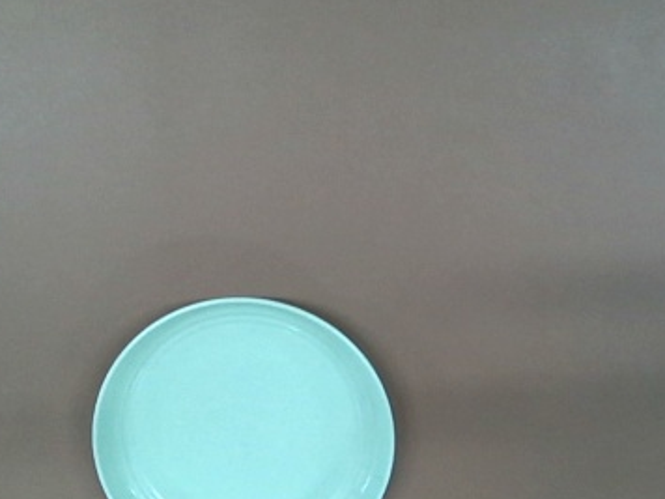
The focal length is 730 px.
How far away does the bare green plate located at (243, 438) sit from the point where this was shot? 48 centimeters
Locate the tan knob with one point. not in frame
